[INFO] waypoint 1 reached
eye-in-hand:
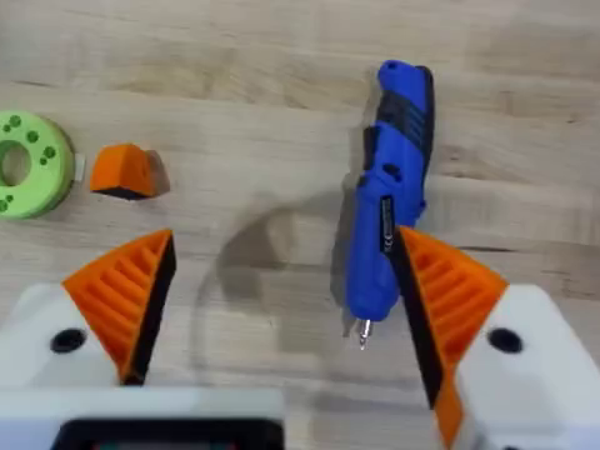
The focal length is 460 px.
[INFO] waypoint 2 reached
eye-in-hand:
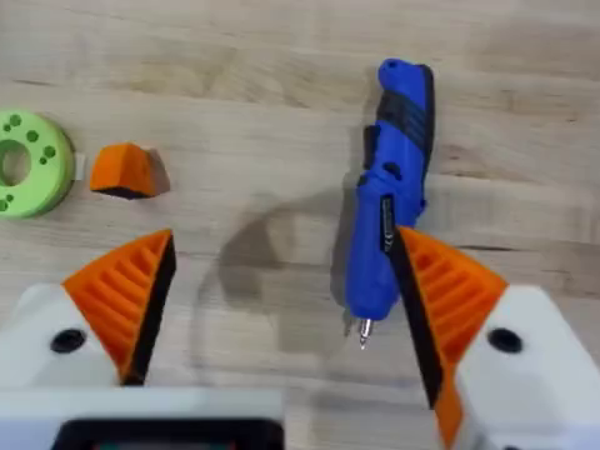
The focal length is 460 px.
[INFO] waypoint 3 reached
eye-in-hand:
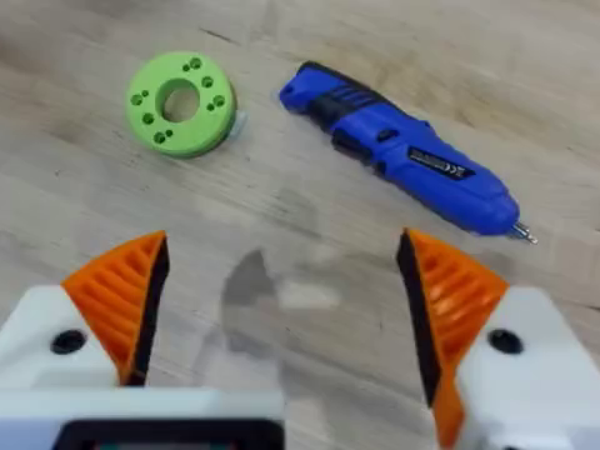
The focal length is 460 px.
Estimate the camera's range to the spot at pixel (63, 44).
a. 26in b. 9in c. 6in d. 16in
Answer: d
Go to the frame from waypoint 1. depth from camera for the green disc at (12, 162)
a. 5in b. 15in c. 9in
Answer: b
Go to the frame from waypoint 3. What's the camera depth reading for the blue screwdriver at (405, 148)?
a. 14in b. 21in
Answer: a
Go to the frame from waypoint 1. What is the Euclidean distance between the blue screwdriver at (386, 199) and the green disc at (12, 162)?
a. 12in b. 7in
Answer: a
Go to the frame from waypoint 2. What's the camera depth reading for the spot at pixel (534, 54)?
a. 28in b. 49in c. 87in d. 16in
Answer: d
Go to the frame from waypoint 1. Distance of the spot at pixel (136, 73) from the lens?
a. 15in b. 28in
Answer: a
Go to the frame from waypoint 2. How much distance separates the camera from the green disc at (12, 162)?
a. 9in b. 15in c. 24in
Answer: b
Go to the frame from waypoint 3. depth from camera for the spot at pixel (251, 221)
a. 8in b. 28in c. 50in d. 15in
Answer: d
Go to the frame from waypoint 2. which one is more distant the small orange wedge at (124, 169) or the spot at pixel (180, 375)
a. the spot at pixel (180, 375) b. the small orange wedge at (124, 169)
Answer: a
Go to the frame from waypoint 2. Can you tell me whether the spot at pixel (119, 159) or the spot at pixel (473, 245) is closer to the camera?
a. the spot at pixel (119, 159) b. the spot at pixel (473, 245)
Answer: a
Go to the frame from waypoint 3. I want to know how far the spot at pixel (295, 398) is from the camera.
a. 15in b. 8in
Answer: a
